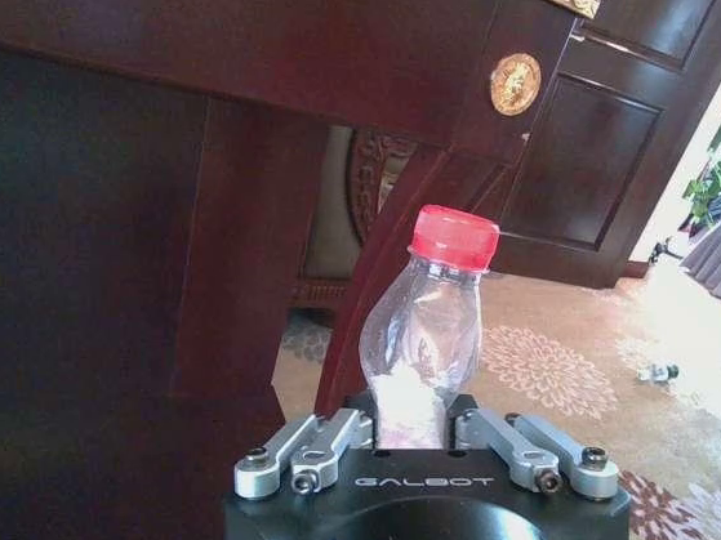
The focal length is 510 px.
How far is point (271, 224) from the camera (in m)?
0.793
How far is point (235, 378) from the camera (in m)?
0.902
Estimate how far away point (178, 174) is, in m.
0.704
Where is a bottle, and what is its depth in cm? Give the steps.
Location: (655, 373)
Edge pixels: (637, 373), (679, 373)
Span in the image = 679 − 637 = 42 px
Physical span ≈ 13.3 cm
Depth = focal length × physical span ÷ span in the image = 510 × 13.3 ÷ 42 = 161.5 cm
